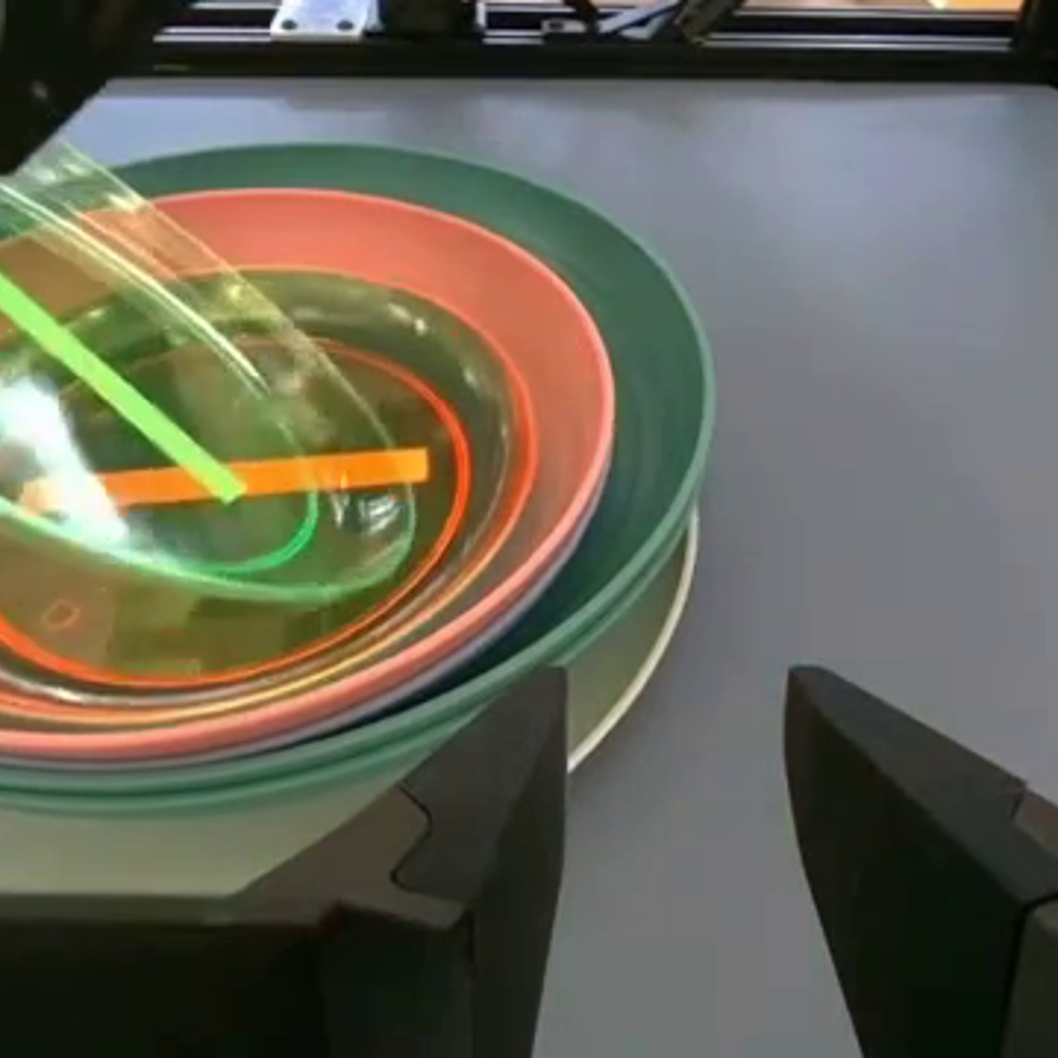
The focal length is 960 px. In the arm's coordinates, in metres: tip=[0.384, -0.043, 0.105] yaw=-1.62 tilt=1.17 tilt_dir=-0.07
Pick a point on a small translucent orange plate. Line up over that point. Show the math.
Small translucent orange plate: at (33, 603)
Going straight down, the gripper lands: below the picture
Gap right in the picture ≈ -0.131 m
Gap up in the picture ≈ 0.077 m
Picture right, in the arm's axes = (cos(yaw), sin(yaw)) = (cos(-1.62), sin(-1.62)) = (-0.049, -0.999)
Picture up, in the arm's axes = (-sin(yaw), cos(yaw)) = (0.999, -0.049)
Move = gap right × picture right + gap up × picture up = -0.131 × (-0.049, -0.999) + 0.077 × (0.999, -0.049) = (0.083, 0.127) m
Goal = tip + move = (0.384, -0.043) + (0.083, 0.127) = (0.467, 0.084) m
Distance to move = √(0.083² + 0.127²) = 0.152 m
Lined up before moving (within 0.02 m)? 0.152 ≥ 0.02, so no
